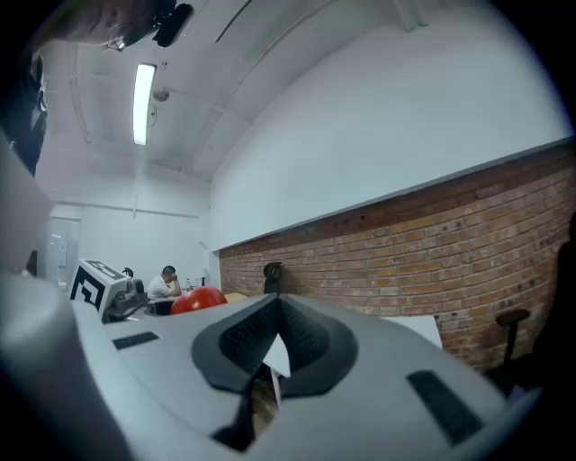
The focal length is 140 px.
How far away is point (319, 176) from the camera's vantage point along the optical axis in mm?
857

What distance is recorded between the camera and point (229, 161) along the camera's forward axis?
2.031m

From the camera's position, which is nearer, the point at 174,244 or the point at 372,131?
the point at 372,131

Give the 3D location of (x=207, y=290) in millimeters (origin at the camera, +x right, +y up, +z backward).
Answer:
(-98, -76, -151)

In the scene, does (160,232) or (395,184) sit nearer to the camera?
(395,184)

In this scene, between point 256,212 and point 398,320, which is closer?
point 398,320

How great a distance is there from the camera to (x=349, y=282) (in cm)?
80.2

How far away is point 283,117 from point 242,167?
2.635ft

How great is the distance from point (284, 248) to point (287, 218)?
1.049 ft

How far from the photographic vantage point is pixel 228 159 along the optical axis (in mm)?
2086

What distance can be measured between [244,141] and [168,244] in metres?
2.006

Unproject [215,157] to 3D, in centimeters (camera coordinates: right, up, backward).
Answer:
(-125.1, 133.1, -213.9)

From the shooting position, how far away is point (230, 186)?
72.99 inches

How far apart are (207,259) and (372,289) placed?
8.036 feet

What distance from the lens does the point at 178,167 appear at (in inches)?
85.32

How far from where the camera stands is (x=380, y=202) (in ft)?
2.329

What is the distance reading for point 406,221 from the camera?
60.4 centimetres
